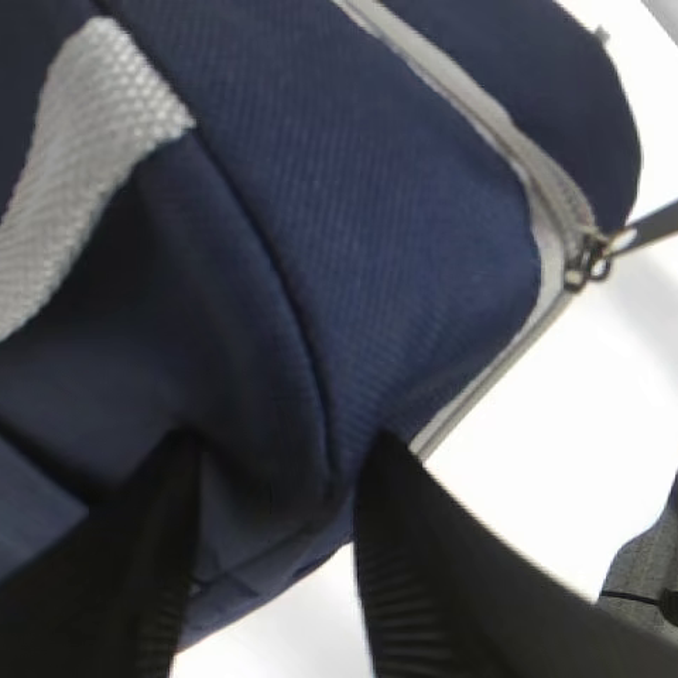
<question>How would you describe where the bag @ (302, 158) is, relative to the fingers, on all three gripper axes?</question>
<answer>Estimate: 0.2cm right, 5.8cm up and 0.2cm back.</answer>
